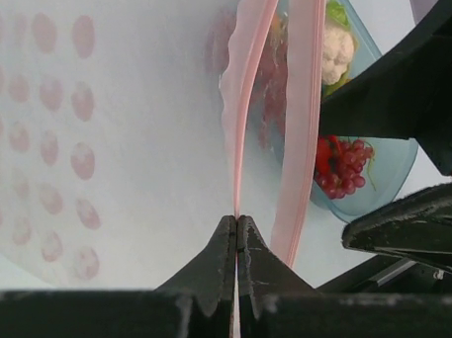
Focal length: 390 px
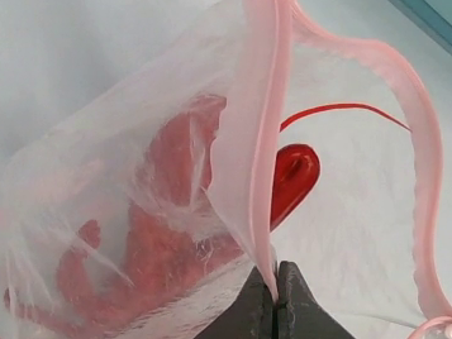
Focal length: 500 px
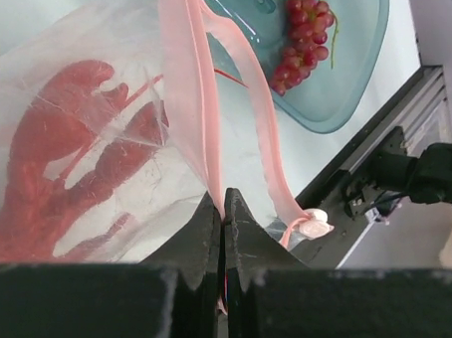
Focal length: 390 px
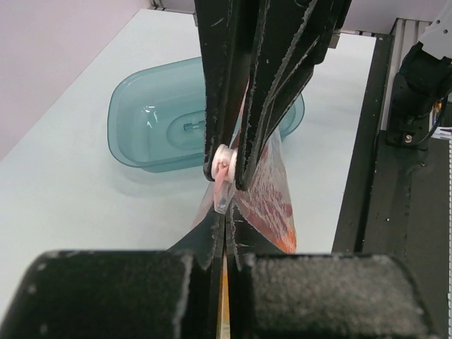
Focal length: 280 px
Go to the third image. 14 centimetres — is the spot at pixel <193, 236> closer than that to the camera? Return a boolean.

True

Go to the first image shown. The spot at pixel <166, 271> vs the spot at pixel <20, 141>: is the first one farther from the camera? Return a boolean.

True

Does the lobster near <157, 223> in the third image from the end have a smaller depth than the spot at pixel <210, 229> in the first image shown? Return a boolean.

True

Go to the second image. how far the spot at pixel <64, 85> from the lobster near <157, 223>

10.7 centimetres.

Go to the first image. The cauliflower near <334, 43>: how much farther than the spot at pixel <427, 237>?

34.7 centimetres.

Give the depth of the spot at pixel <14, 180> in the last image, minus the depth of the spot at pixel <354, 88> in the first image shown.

35.6 centimetres.

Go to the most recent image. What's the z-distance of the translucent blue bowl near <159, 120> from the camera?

60.7 centimetres.

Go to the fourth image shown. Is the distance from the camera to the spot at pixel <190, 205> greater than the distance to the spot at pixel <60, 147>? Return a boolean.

False

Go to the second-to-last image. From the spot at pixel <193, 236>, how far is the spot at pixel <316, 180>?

49.9 centimetres.

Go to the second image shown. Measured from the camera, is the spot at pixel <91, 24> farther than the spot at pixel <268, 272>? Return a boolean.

True

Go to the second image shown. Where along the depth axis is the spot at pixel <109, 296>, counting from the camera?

33.6 centimetres.

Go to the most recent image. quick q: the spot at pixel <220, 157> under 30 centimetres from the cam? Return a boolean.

True

